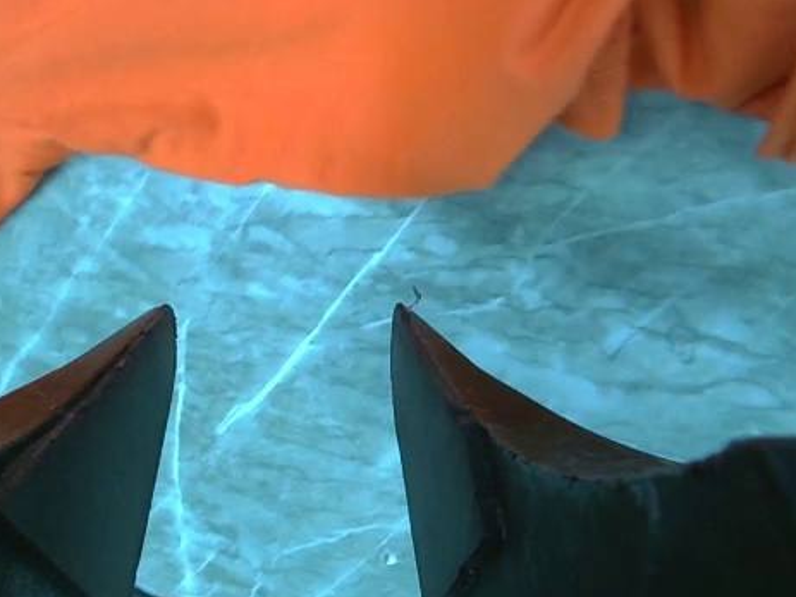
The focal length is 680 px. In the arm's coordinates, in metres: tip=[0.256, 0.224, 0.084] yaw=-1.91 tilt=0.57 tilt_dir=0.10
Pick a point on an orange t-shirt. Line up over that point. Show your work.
Orange t-shirt: pixel (349, 12)
Spot straight below the gripper: (349, 220)
Error right in the image ≈ 0.001 m
Error up in the image ≈ 0.063 m
Image right, in the arm's axes = (cos(yaw), sin(yaw)) = (cos(-1.91), sin(-1.91)) = (-0.333, -0.943)
Image up, in the arm's axes = (-sin(yaw), cos(yaw)) = (0.943, -0.333)
Move = error right * image right + error up * image up = 0.001 * (-0.333, -0.943) + 0.063 * (0.943, -0.333) = (0.059, -0.022) m
Goal = tip + move = (0.256, 0.224) + (0.059, -0.022) = (0.315, 0.202) m
Length of the move = sqrt(0.059^2 + (-0.022)^2) = 0.063 m
Lined up before moving (within 0.02 m)? 0.063 >= 0.02, so no
